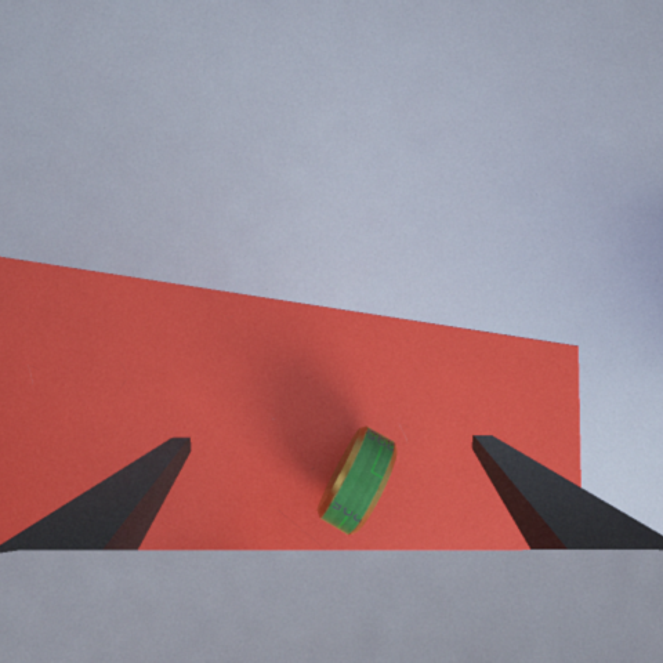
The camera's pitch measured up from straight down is 17°.
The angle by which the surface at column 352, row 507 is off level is 32°.
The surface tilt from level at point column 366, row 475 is 5°.
